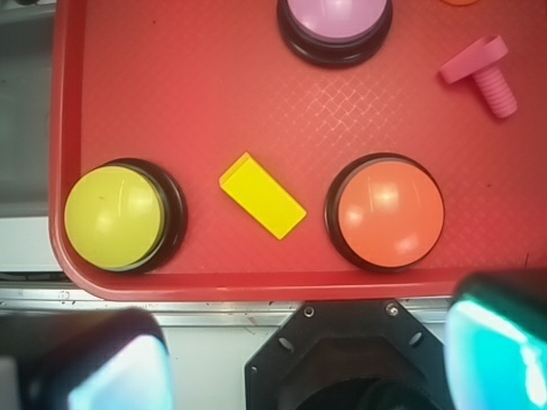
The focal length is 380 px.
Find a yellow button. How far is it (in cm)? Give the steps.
Location: (112, 214)
Opposite edges: (91, 263), (137, 172)
Span in pixels = sqrt((137 - 91)^2 + (263 - 172)^2) = 102 px
True span: about 6.9 cm
Depth = focal length * true span / span in pixels = 380 * 6.9 / 102 = 25.7 cm
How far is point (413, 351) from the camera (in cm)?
27.0
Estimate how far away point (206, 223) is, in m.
0.284
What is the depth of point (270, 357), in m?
0.271
